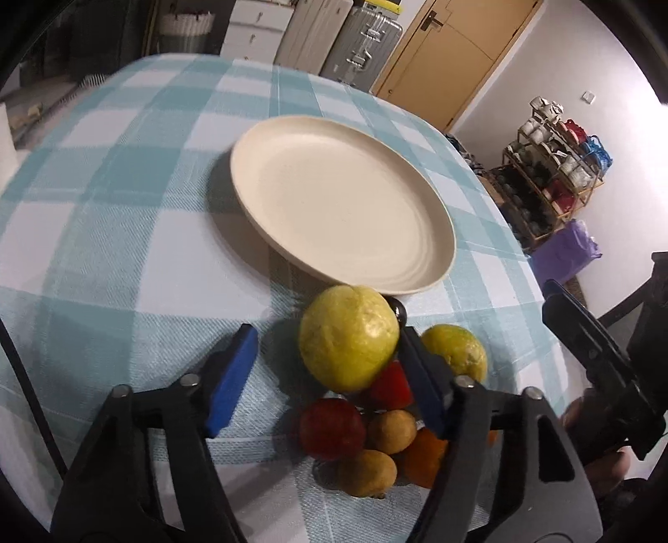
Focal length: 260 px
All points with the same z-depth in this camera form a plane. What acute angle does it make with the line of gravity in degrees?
50 deg
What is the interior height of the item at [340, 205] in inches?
0.9 inches
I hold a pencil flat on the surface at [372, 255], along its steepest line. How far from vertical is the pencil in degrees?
89 deg
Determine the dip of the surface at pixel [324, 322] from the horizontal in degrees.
54 deg
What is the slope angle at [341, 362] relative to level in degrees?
49 deg
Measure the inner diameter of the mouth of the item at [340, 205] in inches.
7.5 inches
